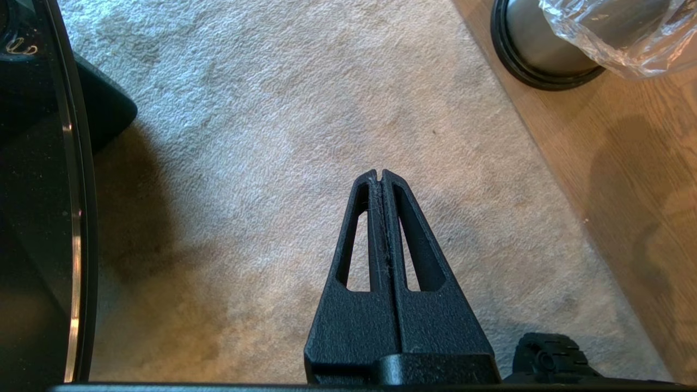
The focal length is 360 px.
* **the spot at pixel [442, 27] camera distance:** 62.6 centimeters
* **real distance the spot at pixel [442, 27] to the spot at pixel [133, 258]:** 68.8 centimeters
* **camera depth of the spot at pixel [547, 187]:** 63.2 centimeters
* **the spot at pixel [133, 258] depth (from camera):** 63.7 centimeters
